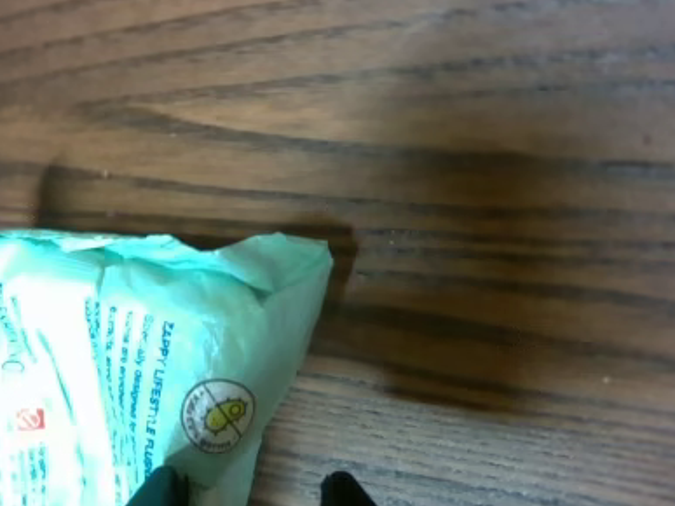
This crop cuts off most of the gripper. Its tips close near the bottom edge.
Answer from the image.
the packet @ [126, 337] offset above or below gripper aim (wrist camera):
up 1.0 inches
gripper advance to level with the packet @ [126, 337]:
0.4 inches
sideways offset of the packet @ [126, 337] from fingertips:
left 0.9 inches
